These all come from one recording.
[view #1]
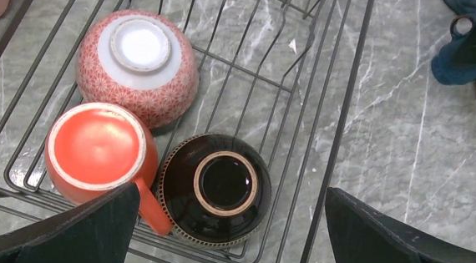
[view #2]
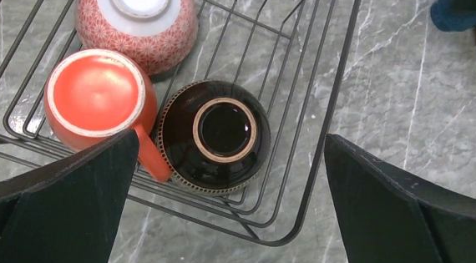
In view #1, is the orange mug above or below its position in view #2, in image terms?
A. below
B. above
A. below
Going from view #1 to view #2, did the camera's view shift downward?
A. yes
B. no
A. yes
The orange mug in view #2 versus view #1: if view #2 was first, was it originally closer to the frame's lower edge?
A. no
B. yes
A. no
